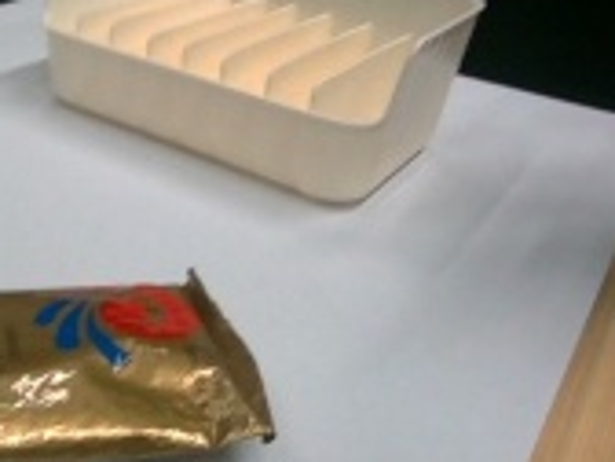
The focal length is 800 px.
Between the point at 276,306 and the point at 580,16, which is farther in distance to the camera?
the point at 580,16

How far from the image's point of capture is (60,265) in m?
0.33

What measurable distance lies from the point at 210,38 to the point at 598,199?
23.4 cm

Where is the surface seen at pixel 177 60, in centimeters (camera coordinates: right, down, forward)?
(-7.3, -9.6, 43.7)

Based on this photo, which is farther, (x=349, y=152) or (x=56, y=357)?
(x=349, y=152)

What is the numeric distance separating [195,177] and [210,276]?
0.09 metres

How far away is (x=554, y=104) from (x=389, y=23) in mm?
174

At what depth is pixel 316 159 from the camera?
40.3 cm

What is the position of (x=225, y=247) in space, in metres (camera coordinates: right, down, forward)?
(-0.039, 0.007, 0.369)

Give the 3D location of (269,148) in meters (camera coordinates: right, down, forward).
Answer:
(-0.021, -0.043, 0.413)

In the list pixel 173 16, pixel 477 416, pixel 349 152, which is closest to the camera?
pixel 477 416

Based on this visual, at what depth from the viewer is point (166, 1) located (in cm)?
50.3

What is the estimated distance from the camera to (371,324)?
338 millimetres

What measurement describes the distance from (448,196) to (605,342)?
4.27 inches

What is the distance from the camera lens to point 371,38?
49.9cm

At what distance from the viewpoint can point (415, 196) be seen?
44.5cm

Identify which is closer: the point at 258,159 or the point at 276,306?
the point at 276,306

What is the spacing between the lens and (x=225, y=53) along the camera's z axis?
44.1 centimetres

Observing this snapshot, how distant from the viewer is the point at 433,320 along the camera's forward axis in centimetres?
35.0

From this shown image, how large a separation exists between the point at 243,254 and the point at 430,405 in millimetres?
108

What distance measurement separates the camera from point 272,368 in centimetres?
30.4

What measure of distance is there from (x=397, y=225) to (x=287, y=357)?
0.420 ft

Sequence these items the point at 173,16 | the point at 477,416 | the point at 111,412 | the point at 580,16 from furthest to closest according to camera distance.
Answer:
the point at 580,16
the point at 173,16
the point at 477,416
the point at 111,412
